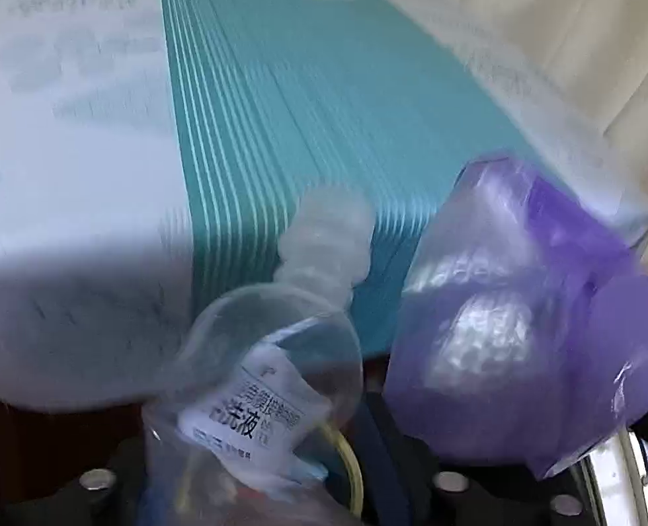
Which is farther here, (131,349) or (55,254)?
(131,349)

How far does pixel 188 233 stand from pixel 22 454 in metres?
0.563

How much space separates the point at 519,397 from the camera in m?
0.104

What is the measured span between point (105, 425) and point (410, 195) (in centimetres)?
70.0

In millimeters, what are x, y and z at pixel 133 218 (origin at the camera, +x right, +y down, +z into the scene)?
(-62, -16, 123)

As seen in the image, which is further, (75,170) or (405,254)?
(405,254)

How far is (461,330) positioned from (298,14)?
263 mm

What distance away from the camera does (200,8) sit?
0.236 meters

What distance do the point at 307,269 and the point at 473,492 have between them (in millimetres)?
73

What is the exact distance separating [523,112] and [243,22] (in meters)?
0.218

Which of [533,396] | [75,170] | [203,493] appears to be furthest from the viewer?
[75,170]

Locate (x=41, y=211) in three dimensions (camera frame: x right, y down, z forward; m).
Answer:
(-0.094, -0.020, 0.114)

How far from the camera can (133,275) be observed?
0.129m

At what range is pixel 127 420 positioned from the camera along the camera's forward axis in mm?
639

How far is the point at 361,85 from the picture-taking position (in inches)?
8.52

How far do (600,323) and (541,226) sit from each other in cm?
3.5

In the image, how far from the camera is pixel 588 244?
0.110 m

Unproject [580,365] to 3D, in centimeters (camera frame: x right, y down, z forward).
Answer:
(7.4, 2.6, 9.6)

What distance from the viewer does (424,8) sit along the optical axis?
1.259ft

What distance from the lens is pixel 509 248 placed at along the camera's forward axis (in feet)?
0.369

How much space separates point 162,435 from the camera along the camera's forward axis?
3.00 inches

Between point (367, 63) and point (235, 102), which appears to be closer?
point (235, 102)

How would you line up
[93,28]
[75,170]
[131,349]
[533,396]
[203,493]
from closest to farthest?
[203,493] < [533,396] < [75,170] < [131,349] < [93,28]
